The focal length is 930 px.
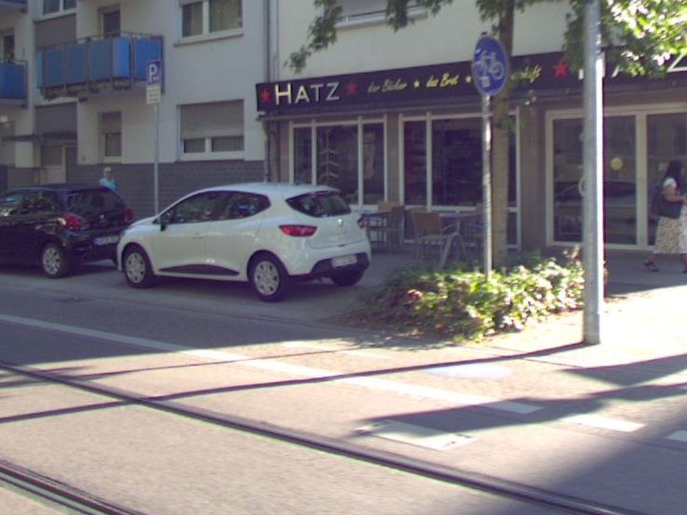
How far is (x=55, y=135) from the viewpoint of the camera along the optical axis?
2647cm

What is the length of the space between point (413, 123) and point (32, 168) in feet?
46.1

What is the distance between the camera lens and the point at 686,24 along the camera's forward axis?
1060cm

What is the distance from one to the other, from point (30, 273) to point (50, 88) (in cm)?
983

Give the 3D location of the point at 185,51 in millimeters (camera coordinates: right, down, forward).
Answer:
(-3843, -4838, 22200)

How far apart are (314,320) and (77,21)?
689 inches

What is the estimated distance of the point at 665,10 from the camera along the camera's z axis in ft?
34.6

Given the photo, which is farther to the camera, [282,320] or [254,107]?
[254,107]

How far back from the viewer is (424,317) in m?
9.97

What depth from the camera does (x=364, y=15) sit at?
18697 mm

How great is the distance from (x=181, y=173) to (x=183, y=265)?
10183 mm

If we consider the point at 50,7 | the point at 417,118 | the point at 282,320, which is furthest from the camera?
the point at 50,7

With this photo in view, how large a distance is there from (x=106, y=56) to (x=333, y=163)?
242 inches

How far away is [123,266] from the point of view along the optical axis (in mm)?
13647

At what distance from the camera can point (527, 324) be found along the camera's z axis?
32.3ft

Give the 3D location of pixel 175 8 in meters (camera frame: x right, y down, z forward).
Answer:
(-4.17, -5.94, 22.50)

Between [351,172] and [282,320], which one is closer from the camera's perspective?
[282,320]

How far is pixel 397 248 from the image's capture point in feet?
59.7

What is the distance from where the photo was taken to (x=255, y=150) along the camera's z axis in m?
20.8

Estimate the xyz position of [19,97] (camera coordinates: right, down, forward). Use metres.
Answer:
(-9.53, -4.56, 26.96)

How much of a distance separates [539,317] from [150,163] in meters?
15.6

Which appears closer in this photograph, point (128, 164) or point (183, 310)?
point (183, 310)

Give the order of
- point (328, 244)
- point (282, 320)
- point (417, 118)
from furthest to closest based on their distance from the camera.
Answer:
point (417, 118) → point (328, 244) → point (282, 320)
